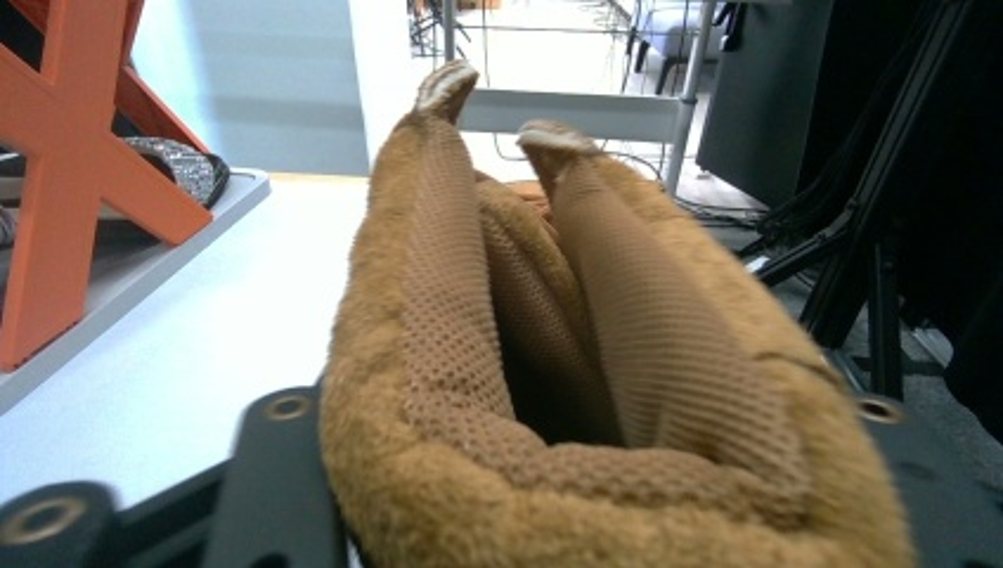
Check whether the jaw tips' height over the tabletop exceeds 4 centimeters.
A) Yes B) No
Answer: A
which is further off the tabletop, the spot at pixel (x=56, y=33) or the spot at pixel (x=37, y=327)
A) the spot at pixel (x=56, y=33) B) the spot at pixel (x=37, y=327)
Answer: A
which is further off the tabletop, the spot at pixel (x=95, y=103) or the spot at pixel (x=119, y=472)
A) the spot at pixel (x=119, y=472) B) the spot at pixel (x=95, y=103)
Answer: B
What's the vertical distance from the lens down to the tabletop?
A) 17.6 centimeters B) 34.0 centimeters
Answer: A
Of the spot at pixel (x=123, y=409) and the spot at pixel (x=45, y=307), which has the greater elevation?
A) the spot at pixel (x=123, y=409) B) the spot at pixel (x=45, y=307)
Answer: B
